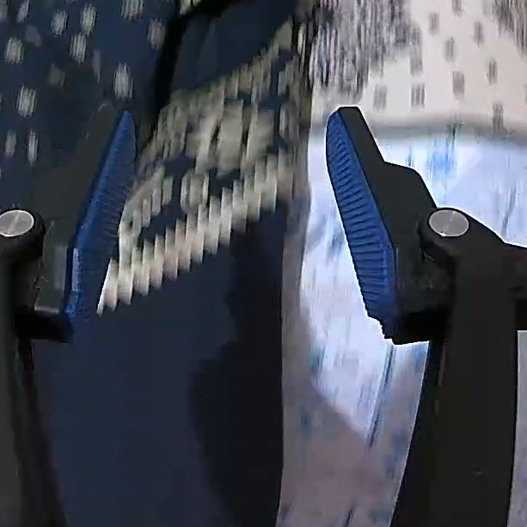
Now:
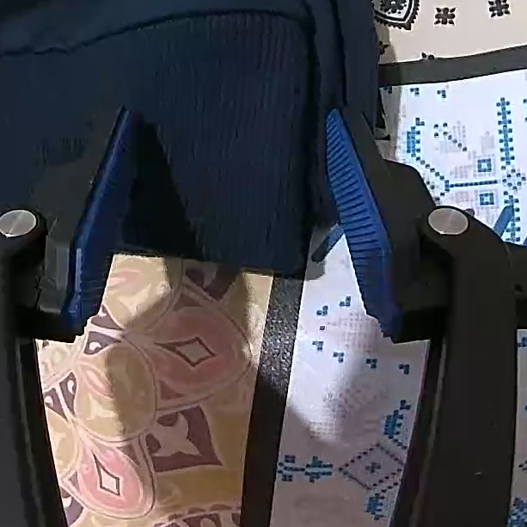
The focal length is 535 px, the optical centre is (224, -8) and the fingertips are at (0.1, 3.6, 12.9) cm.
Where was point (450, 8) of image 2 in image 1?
[384, 86]
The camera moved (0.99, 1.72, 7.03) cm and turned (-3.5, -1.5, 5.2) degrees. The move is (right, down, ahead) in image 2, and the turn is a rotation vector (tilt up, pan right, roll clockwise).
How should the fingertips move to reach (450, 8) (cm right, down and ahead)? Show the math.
Same point in image 1: (384, 86)
Lens distortion: too large to triangulate
Depth ≈ 14.8 cm
Right of the camera ≈ 6.7 cm
Down from the camera ≈ 0.5 cm
Offset = (right, down, depth) - fingertips = (6.7, 0.5, 14.8) - (0.1, 3.6, 12.9) = (6.6, -3.1, 1.9) cm
Would closing now pinch that exact spot? no
